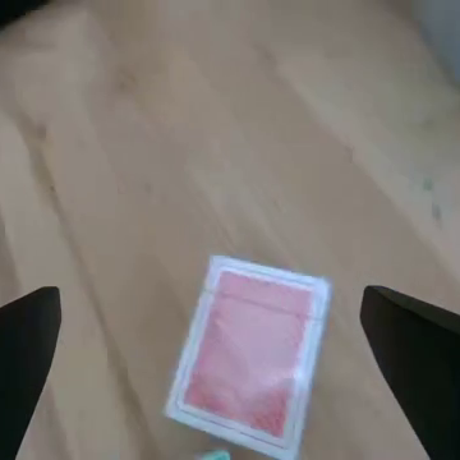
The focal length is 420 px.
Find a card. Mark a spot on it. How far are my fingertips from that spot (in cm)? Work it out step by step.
Where the fingertips would meet: pixel (210, 304), depth ≈ 10.9 cm
Card: pixel (243, 377), depth ≈ 19.9 cm
Ahead = object depth − fingertip depth = 19.9 − 10.9 = 9.0 cm
Right of the fingertips ≈ 2.5 cm
Down from the fingertips ≈ 5.1 cm
Straight-line distance = √(ahead² + right² + down²) = √(9.0² + 2.5² + 5.1²) = 10.6 cm
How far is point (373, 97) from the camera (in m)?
0.26
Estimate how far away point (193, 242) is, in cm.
25.0
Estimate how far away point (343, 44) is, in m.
0.28
